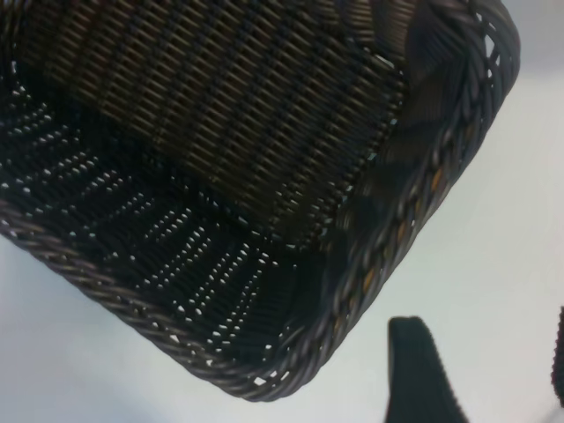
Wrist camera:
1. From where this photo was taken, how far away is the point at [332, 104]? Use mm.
275 mm
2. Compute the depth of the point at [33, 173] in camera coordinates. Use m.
0.258 m
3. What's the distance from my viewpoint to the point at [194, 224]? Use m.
0.290 m
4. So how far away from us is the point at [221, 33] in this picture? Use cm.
28.1 cm
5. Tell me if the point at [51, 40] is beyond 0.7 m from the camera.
no
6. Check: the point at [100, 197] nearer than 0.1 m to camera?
no
